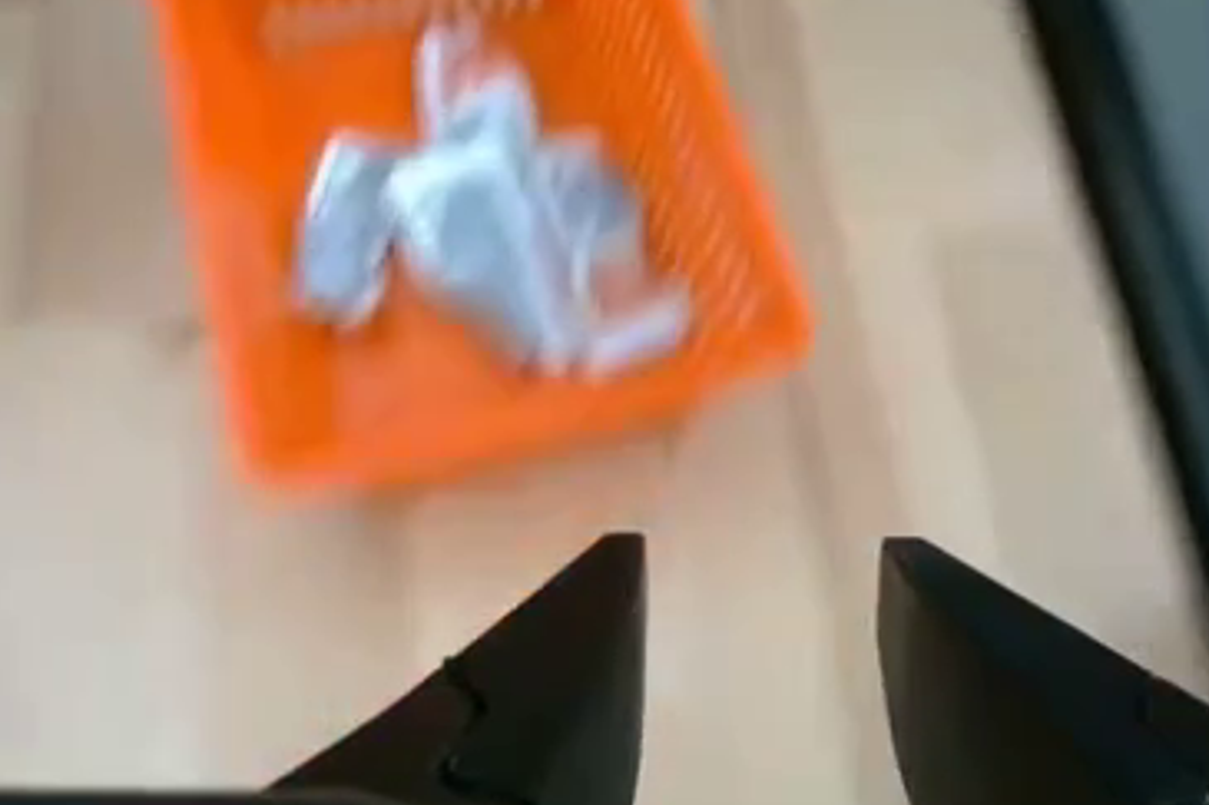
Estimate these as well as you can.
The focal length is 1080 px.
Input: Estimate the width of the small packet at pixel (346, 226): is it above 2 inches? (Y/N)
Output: N
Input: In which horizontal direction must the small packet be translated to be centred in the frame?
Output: right
